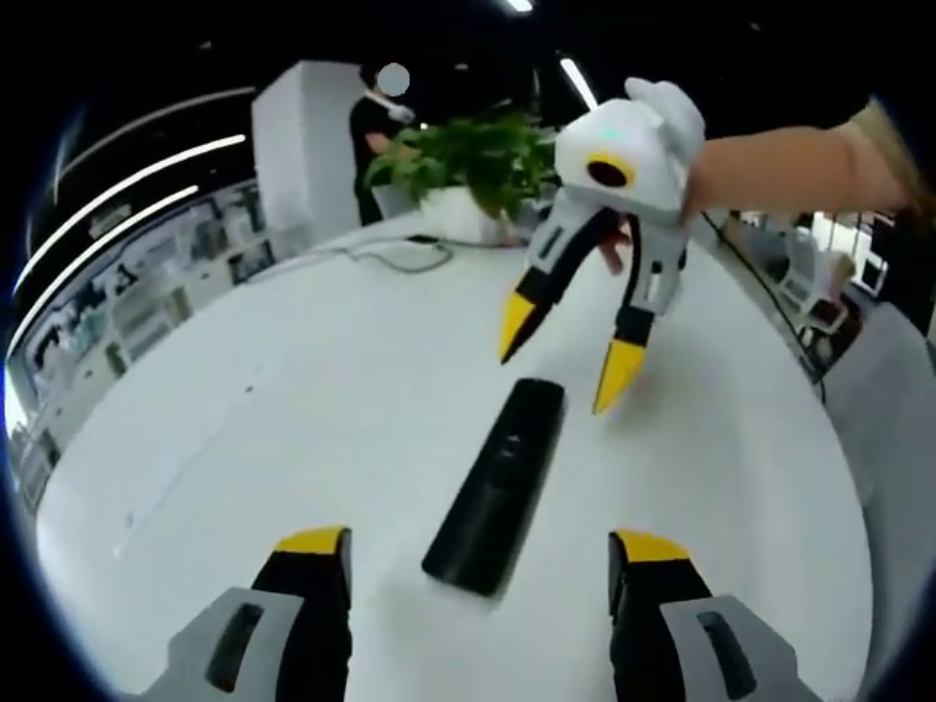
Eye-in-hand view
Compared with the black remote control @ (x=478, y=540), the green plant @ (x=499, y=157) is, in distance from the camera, farther.
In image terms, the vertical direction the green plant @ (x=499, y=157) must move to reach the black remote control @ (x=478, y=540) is down.
